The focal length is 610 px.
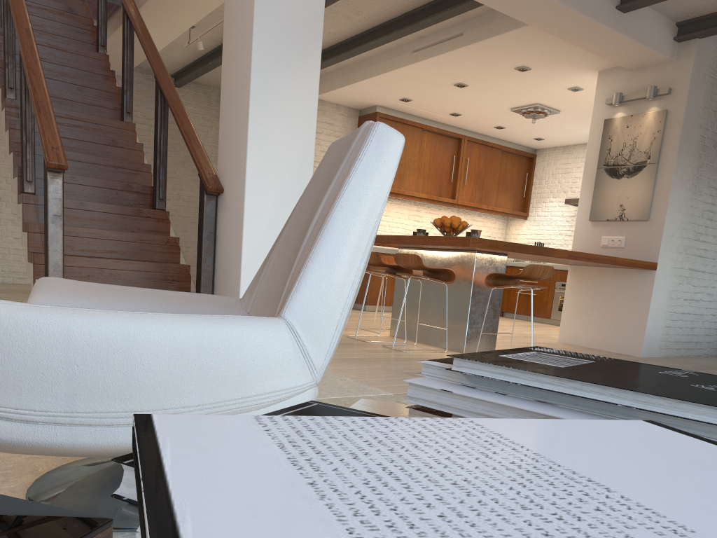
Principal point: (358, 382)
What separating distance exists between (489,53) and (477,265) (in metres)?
2.58

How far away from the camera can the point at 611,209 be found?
6.19m

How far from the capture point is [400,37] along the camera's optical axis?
6.08 metres

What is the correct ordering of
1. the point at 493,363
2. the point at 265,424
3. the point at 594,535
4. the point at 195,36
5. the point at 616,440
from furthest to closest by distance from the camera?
1. the point at 195,36
2. the point at 493,363
3. the point at 616,440
4. the point at 265,424
5. the point at 594,535

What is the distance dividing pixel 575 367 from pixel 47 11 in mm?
7642

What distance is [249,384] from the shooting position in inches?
50.9

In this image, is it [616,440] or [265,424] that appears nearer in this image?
[265,424]

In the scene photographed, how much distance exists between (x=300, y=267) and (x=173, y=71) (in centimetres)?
848

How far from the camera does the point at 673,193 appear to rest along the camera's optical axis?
5.74 metres

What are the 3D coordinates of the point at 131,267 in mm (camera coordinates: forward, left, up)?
(4110, 1530, 773)

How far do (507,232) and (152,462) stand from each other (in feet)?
37.1

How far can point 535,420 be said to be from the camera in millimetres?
335

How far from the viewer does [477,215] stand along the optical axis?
10.4 m

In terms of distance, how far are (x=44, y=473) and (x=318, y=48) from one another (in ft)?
9.96

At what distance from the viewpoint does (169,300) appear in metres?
1.92

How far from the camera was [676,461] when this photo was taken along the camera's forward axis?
0.91ft

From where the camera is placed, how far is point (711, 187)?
6.09 m

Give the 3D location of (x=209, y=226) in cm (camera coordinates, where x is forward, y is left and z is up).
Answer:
(390, 96, 100)

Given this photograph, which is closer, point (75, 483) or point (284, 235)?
point (75, 483)

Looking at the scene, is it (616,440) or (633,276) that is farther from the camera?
(633,276)

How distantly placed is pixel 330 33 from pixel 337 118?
2.02 meters

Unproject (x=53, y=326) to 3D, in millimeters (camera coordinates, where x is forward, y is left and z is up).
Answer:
(1080, 539, 99)

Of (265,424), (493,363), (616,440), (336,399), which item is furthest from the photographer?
(336,399)
